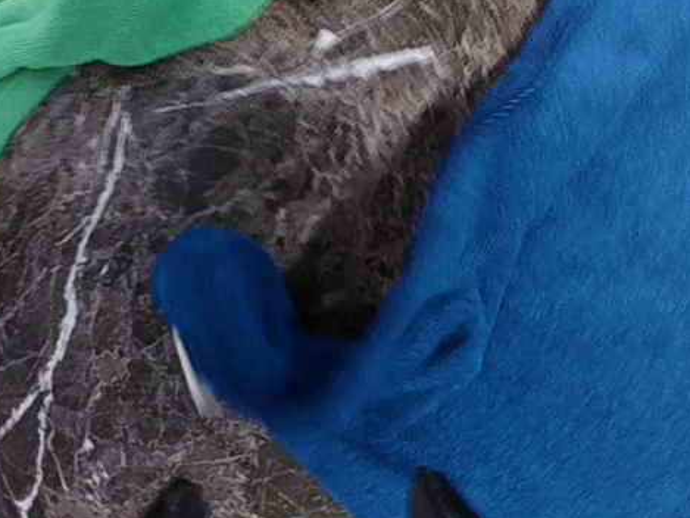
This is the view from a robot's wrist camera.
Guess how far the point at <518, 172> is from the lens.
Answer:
16 centimeters
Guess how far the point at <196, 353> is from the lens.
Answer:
19 centimeters
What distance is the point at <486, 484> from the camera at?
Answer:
18 centimeters
